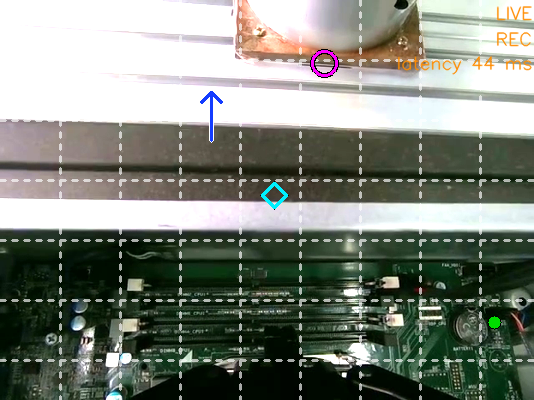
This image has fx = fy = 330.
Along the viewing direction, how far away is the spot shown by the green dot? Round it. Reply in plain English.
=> 0.21 meters from the camera.
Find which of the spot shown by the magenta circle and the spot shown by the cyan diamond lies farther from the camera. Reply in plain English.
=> The spot shown by the magenta circle is further.
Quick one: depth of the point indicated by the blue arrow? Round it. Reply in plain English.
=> Close to 0.26 meters.
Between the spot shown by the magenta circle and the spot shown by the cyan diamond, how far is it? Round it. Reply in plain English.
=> My estimate is 0.25 meters.
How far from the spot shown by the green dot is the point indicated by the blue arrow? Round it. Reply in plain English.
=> Roughly 0.25 meters.
